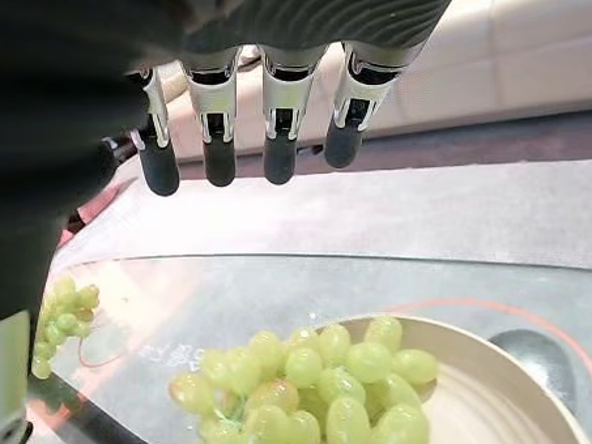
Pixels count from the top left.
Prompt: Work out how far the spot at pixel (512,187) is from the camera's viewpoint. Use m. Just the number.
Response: 1.018

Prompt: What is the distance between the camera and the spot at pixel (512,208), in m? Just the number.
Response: 0.958

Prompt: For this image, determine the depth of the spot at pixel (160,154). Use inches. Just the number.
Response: 6.8

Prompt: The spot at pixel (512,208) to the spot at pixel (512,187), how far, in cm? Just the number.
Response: 8.1

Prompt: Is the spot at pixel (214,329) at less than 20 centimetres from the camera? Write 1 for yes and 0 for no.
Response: 0

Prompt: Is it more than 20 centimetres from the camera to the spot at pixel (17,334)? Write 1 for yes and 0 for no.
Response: 0

